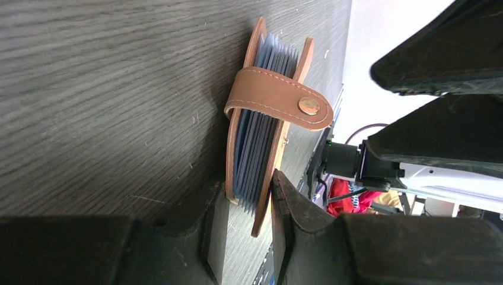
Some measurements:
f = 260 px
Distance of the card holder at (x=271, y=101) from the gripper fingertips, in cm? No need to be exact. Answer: 5
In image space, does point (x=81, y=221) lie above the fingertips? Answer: no
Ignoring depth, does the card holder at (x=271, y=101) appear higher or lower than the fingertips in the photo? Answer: higher
